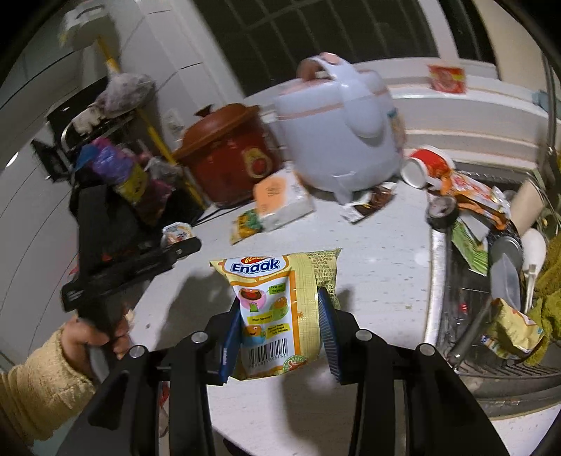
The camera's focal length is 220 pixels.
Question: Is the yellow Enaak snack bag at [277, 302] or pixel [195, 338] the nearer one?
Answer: pixel [195, 338]

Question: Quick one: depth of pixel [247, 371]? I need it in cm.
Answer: 9.5 cm

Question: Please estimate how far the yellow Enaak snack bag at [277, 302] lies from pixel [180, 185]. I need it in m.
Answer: 0.845 m

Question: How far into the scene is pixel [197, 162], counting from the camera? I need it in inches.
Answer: 15.8 in

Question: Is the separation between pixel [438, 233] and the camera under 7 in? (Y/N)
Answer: N

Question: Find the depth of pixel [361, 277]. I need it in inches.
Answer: 9.5 in

